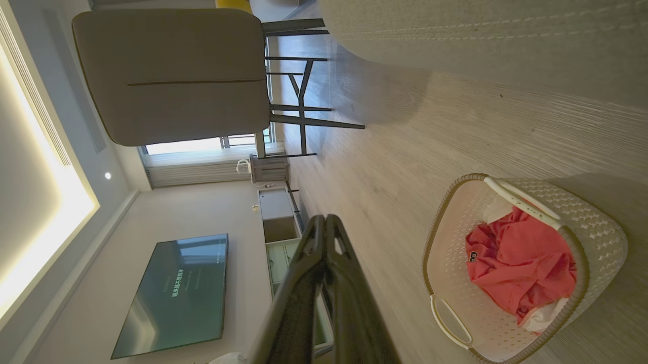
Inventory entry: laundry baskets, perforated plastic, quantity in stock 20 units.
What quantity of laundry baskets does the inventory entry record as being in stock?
The inventory entry records 20 units in stock.

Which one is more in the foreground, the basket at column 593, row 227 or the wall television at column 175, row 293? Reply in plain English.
The basket, by the look of it.

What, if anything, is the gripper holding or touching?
The gripper does not appear to be holding or touching anything.

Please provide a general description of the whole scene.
The photo shows an indoor living space turned on its side, with a pale floor, a padded chair with dark legs, and a screen mounted on the wall. A light-coloured basket containing red fabric and some white fabric stands on the floor. A dark gripper extends into the view, and a lit ceiling recess and a curtained window are visible in the background.

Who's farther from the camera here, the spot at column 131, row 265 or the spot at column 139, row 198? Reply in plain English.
It's the spot at column 139, row 198.

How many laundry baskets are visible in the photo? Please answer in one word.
One

